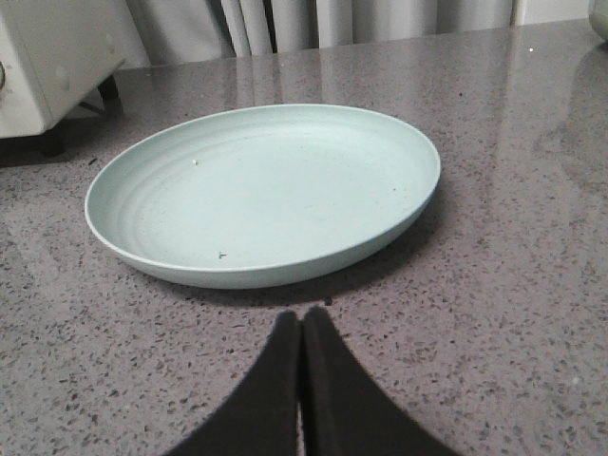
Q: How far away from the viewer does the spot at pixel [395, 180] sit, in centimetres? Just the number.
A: 28.9
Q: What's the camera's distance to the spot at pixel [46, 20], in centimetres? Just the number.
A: 35.1
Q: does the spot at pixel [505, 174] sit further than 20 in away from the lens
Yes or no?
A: No
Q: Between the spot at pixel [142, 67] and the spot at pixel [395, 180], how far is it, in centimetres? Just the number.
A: 45.3
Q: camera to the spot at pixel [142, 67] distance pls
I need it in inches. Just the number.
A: 24.1
